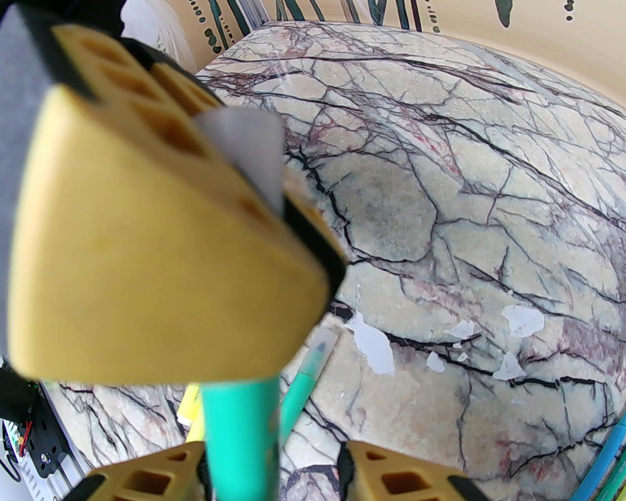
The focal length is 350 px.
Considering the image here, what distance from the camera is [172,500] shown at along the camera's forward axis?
49 mm

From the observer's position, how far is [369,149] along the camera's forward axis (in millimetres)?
328

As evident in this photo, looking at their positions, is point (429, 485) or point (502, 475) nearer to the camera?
point (429, 485)

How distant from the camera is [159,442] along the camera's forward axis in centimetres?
22.8

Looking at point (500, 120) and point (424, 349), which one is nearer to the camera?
point (424, 349)

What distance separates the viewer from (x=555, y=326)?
0.20 meters

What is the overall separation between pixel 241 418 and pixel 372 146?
1.019 ft

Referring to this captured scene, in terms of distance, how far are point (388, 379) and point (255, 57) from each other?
1.709 feet

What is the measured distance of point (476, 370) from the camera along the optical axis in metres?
0.20

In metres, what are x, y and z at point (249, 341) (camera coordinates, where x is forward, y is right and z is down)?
(0.041, -0.008, 0.011)

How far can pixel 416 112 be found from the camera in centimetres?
34.1

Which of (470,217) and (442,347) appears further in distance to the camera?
(470,217)

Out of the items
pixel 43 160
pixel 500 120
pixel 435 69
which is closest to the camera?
pixel 43 160

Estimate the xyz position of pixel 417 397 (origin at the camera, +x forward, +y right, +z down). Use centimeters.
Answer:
(20.7, 7.1, 9.6)

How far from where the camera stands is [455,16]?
0.40m

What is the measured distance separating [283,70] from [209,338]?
499 mm

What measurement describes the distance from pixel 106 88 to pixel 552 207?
12.56 inches

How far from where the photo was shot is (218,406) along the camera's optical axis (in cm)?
5.8

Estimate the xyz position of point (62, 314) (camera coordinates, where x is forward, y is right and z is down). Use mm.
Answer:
(29, -26, 7)

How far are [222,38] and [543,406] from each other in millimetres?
791

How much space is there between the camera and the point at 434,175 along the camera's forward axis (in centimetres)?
29.3

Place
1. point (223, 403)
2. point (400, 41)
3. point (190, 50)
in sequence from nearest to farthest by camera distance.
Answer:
point (223, 403) → point (400, 41) → point (190, 50)

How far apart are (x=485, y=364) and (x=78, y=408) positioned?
0.37m
